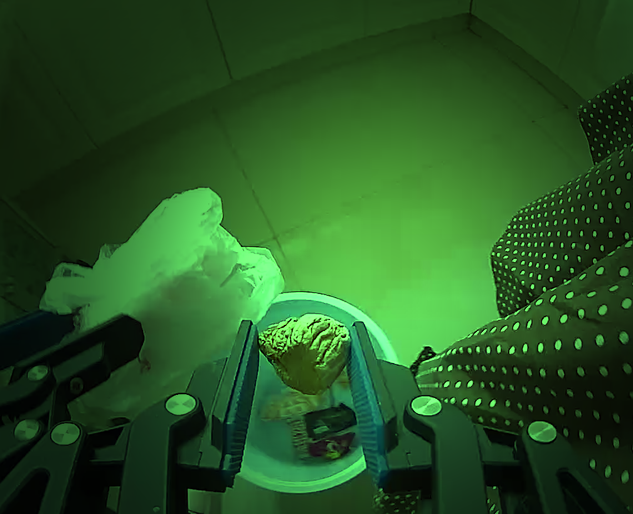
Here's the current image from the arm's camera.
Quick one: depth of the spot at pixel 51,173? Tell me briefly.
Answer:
Roughly 92 cm.
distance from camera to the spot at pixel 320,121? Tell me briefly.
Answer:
Close to 99 cm.
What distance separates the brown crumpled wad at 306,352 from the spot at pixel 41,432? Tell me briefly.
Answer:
Roughly 8 cm.
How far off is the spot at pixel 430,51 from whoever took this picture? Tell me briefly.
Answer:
The depth is 110 cm.
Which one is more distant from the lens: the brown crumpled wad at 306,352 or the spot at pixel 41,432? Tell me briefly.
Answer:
Probably the brown crumpled wad at 306,352.
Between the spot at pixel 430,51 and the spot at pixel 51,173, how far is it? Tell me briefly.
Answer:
About 124 cm apart.
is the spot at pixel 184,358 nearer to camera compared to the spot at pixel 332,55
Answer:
yes
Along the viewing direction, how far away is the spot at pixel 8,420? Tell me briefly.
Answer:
I'd estimate 7 cm.
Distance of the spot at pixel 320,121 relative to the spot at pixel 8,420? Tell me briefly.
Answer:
approx 100 cm
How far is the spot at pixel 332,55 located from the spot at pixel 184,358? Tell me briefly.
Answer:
Around 111 cm.
